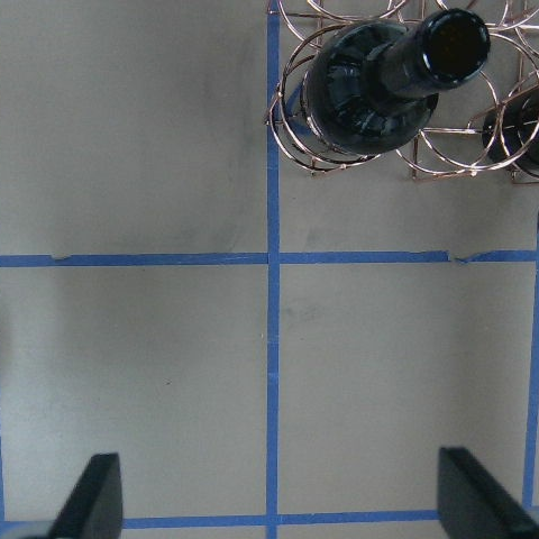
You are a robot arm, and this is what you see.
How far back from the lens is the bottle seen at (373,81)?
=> 241 mm
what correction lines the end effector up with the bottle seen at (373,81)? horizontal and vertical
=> right by 51 mm and up by 138 mm
